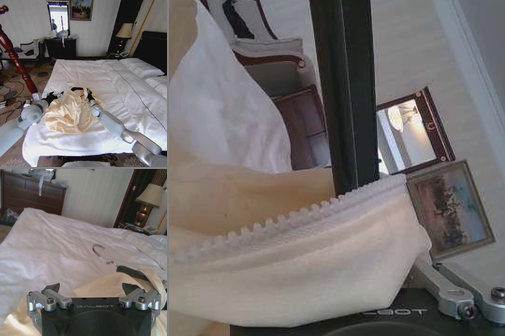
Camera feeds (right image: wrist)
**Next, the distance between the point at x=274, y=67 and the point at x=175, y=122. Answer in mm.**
2621 mm.

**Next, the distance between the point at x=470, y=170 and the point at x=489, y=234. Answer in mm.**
625 mm.

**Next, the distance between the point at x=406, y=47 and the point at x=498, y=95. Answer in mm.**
1002 mm.

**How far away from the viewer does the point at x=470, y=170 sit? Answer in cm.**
343.0 cm.

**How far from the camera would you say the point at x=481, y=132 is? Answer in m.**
3.486 m.

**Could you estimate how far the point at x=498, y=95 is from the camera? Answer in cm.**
344.3 cm.

